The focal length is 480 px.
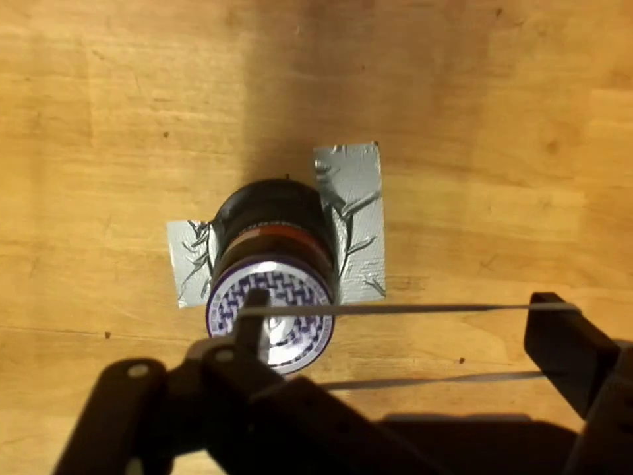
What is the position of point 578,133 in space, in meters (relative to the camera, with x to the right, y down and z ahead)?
(0.189, -0.075, 0.354)

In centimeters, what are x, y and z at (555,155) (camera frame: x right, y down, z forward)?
(17.5, -6.0, 35.8)

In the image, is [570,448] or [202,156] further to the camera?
[202,156]

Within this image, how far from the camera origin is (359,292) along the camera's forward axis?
0.377 m

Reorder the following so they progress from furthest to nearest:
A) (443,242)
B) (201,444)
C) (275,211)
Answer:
1. (443,242)
2. (275,211)
3. (201,444)

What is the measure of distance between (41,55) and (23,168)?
0.081 meters

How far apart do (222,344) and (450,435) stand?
56 mm

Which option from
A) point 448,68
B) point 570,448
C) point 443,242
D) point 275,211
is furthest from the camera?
point 443,242

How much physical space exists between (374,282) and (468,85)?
157 millimetres

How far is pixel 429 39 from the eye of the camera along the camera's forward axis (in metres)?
0.332

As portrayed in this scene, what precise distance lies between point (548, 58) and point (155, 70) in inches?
10.69

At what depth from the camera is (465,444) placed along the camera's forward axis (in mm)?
89

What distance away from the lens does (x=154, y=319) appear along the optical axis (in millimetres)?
384

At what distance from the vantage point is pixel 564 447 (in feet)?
0.291

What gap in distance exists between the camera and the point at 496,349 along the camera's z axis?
402 millimetres

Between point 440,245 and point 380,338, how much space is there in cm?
9.1

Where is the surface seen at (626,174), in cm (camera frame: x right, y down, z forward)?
(23.0, -4.7, 36.3)

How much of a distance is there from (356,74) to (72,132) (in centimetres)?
20.4

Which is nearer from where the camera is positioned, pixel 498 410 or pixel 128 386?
pixel 128 386

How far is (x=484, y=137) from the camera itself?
353 millimetres

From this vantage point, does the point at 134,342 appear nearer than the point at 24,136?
No

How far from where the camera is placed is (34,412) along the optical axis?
0.403 meters

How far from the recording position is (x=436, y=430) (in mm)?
93
